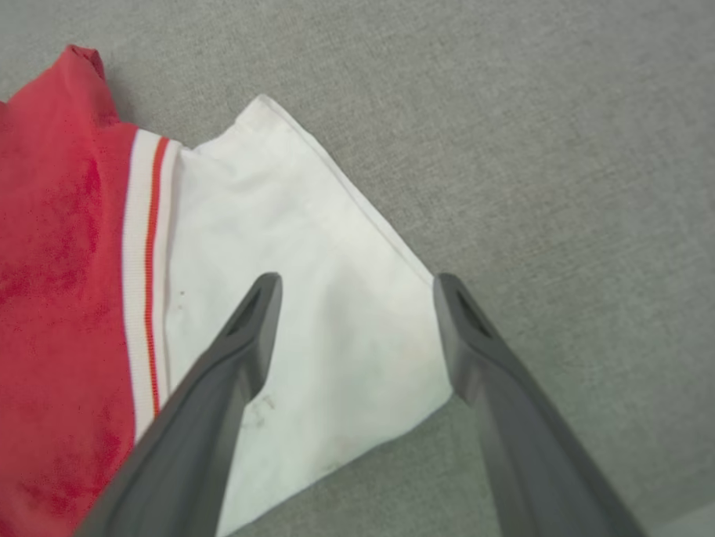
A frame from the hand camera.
Query: camera distance: the point at (707, 507) less than the point at (1, 150)? Yes or no?
Result: Yes.
Query: camera distance: the point at (426, 419) less than the point at (225, 141)? Yes or no?
Result: Yes.
Query: How much distance separates the camera from the point at (245, 524)? (in meters) Tell me briefly.
Result: The depth of the point at (245, 524) is 0.136 m.
